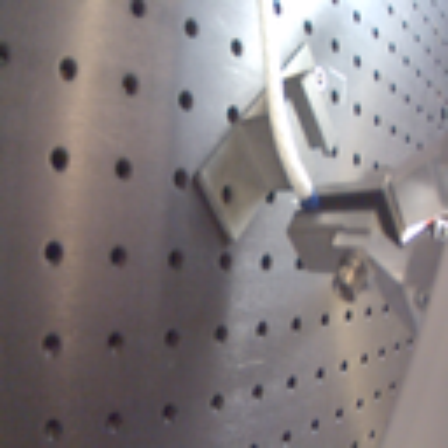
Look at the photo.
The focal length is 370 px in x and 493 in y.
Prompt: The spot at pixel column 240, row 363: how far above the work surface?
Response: Its height is 0 millimeters.

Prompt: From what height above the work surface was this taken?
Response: It's 144 millimeters up.

